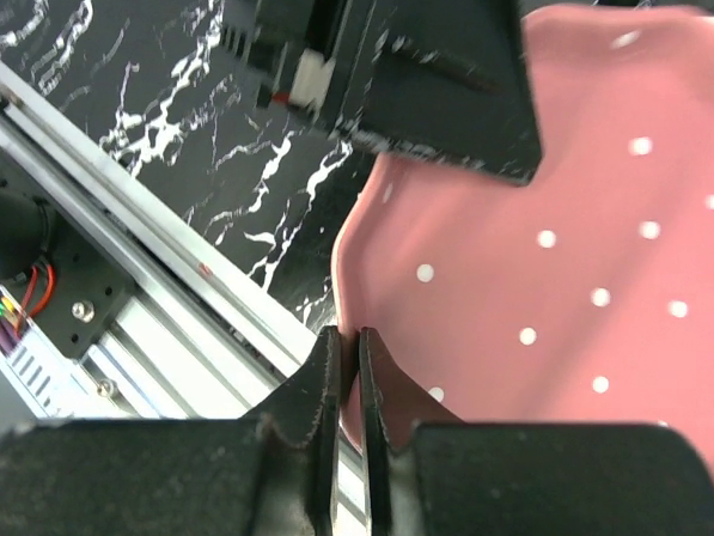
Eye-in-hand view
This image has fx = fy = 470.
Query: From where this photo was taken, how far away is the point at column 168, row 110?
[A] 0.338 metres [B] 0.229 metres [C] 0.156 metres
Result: A
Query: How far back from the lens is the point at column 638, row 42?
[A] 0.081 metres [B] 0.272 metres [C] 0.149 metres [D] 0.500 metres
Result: C
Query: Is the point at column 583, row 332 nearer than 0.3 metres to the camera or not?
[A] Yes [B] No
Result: A
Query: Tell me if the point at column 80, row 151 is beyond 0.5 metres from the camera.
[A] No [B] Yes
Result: A
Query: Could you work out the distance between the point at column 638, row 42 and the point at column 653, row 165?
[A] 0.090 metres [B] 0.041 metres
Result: B
